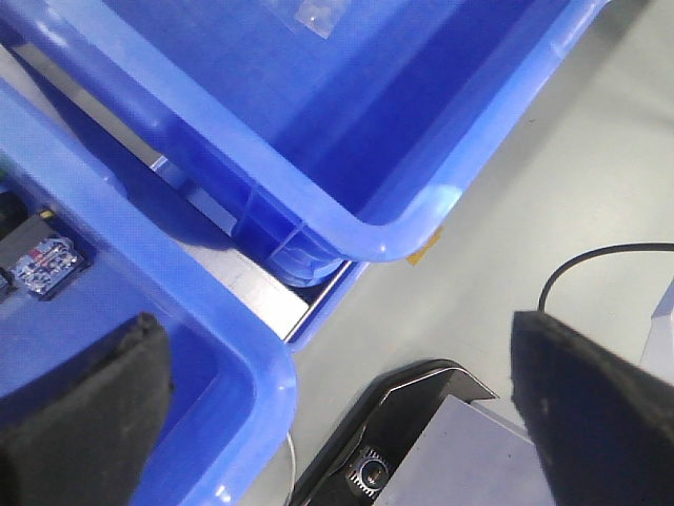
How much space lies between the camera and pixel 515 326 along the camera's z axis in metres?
0.12

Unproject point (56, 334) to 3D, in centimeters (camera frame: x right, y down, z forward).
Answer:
(-16.5, 6.0, 30.8)

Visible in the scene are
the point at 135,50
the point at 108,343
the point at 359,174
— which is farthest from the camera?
the point at 359,174

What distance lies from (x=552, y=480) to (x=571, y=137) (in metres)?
1.36

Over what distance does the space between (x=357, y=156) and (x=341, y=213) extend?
7.51 inches

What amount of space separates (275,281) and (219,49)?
0.17m

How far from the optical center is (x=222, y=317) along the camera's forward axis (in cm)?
18.6

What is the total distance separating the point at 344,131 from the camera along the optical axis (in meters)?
0.39

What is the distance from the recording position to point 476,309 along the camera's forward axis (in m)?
1.14

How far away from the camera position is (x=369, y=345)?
106.5 cm

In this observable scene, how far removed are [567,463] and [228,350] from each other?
0.409ft

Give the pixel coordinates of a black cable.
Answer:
(592, 253)

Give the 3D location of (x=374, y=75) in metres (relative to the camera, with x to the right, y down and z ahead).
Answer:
(0.029, -0.122, 0.405)

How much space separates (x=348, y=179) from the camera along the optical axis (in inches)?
14.98

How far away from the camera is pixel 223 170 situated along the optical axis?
0.761ft

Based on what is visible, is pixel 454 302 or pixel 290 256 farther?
pixel 454 302

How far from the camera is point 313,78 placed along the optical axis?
1.272 feet

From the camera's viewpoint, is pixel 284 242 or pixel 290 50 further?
pixel 290 50
